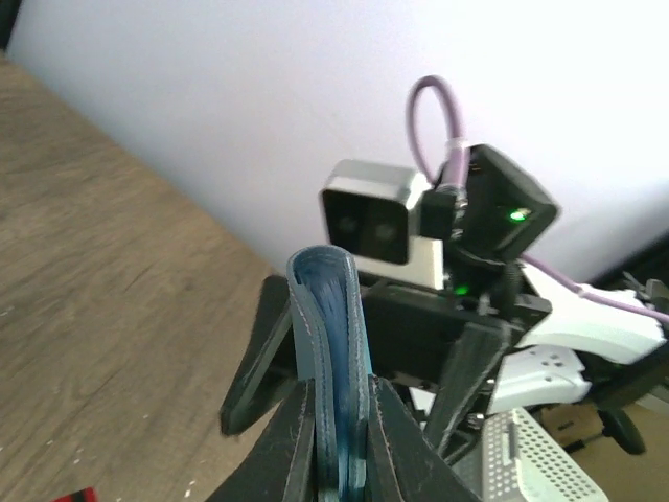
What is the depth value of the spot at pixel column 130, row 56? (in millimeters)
650 millimeters
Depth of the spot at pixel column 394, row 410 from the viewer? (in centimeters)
7.4 centimeters
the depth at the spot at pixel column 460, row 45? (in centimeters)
57.3 centimeters
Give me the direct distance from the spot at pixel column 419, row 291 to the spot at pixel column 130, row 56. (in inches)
26.3 inches
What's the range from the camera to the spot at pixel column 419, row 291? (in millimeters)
212 millimeters
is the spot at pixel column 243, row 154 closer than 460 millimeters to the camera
no
